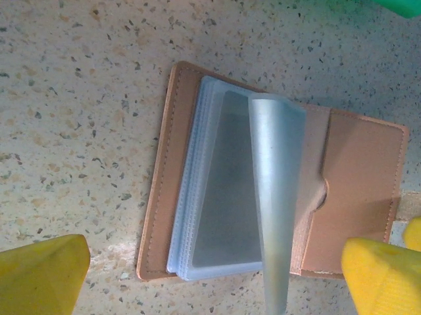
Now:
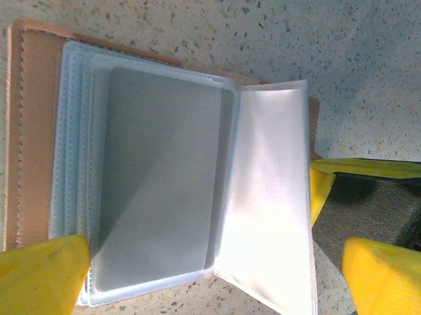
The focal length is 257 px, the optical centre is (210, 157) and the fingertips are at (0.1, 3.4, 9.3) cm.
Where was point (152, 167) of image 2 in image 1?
[241, 168]
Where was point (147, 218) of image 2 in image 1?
[235, 210]
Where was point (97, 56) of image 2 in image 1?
[218, 84]
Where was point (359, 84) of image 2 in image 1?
[399, 110]
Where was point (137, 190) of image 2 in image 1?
[231, 187]
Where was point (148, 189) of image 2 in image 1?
[238, 186]
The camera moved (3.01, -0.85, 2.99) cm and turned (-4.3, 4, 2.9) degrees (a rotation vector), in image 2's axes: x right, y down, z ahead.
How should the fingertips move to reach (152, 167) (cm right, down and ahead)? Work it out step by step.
Match in image 1: (241, 168)
Lens distortion: small
With the camera's turn undone = (241, 168) rotated by (4.3, -4, -2.9) degrees = (223, 148)
Disparity in x = 223 − 152 = 71 px
Pixels from centre = 223 − 210 = 13 px
Depth = (focal length × move right − pixels from centre × move ahead) ÷ disparity = (257 × 3.01 − 13 × 2.99) ÷ 71 = (773.57 − 38.87) ÷ 71 = 734.7 ÷ 71 = 10.3 cm
Right of the camera = (x − centre x) × depth ÷ focal length = (152 − 210) × 10.3 ÷ 257 = -2.3 cm
Down from the camera = (y − centre y) × depth ÷ focal length = (167 − 157) × 10.3 ÷ 257 = 0.4 cm
From the fingertips = (right, down, depth) − fingertips = (-2.3, 0.4, 10.3) − (0.1, 3.4, 9.3) = (-2.4, -3.0, 1.0) cm
Between the fingers? no
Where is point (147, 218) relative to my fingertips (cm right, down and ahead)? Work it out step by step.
Match in image 1: (235, 210)
Lens distortion: small
With the camera's turn undone = (235, 210) rotated by (4.3, -4, -2.9) degrees = (219, 189)
Disparity in x = 219 − 147 = 72 px
Pixels from centre = 219 − 210 = 9 px
Depth = (focal length × move right − pixels from centre × move ahead) ÷ disparity = (257 × 3.01 − 9 × 2.99) ÷ 72 = (773.57 − 26.91) ÷ 72 = 746.66 ÷ 72 = 10.4 cm
Right of the camera = (x − centre x) × depth ÷ focal length = (147 − 210) × 10.4 ÷ 257 = -2.5 cm
Down from the camera = (y − centre y) × depth ÷ focal length = (218 − 157) × 10.4 ÷ 257 = 2.5 cm
From the fingertips = (right, down, depth) − fingertips = (-2.5, 2.5, 10.4) − (0.1, 3.4, 9.3) = (-2.6, -0.9, 1.1) cm
Between the fingers? maybe
